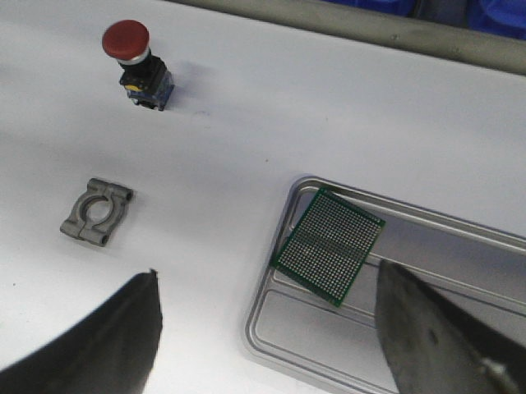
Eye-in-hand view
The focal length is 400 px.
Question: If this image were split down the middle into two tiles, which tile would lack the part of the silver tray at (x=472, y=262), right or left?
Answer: left

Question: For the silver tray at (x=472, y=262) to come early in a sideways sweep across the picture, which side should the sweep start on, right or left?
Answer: right

